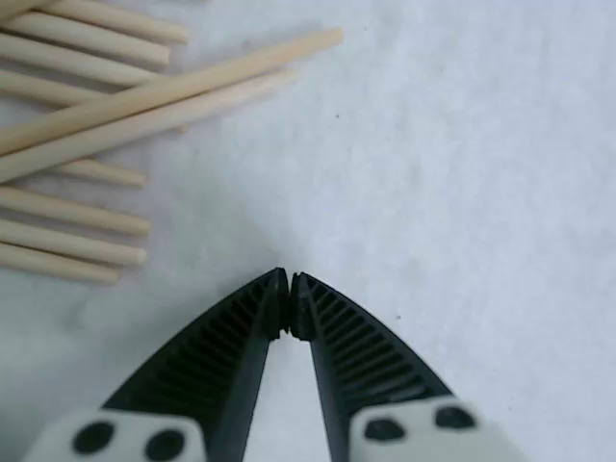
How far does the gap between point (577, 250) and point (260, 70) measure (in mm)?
142

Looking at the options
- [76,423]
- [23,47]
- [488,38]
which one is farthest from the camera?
[488,38]

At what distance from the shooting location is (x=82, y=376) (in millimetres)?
132

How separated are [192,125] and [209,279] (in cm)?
4.9

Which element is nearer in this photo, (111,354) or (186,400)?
(186,400)

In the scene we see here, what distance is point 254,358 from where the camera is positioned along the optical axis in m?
0.104

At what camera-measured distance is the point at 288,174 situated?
14.4 centimetres

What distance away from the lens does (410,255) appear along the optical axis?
6.27 inches

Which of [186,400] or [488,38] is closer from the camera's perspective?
[186,400]

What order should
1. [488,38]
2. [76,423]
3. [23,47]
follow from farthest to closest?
[488,38] → [23,47] → [76,423]

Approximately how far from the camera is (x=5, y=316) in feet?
0.402

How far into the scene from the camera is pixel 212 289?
0.140 meters

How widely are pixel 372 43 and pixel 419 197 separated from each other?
0.056 meters

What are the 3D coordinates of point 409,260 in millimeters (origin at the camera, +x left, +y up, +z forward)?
(-34, -11, 159)

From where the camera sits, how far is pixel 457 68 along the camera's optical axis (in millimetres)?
158

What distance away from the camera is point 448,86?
6.19 inches

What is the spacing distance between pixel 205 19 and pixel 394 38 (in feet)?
0.208

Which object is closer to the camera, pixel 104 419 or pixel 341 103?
pixel 104 419

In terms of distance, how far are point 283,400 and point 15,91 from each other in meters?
0.122

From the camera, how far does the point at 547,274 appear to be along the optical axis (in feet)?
0.571

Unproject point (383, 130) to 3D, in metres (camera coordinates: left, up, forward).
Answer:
(-0.023, 0.035, 0.152)

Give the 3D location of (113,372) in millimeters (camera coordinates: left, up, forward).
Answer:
(63, -44, 134)

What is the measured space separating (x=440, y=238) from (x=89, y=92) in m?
0.123
